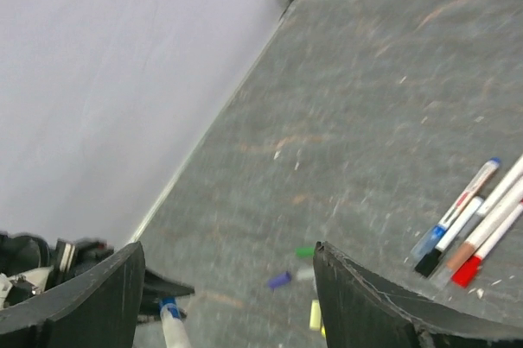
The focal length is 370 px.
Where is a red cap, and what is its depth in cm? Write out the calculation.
Location: (462, 277)
Edges: (458, 283), (477, 257)
Apparent size = √((477 − 458)² + (283 − 257)²) = 32 px
Real size ≈ 3.2 cm
Depth = focal length × real size ÷ apparent size = 370 × 3.2 ÷ 32 = 37.0 cm
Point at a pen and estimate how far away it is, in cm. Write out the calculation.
Location: (430, 240)
Edges: (414, 258), (498, 159)
Apparent size = √((498 − 414)² + (258 − 159)²) = 130 px
Real size ≈ 13.5 cm
Depth = focal length × real size ÷ apparent size = 370 × 13.5 ÷ 130 = 38.4 cm
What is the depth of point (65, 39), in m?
0.587
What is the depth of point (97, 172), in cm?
70.4
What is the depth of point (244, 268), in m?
0.534
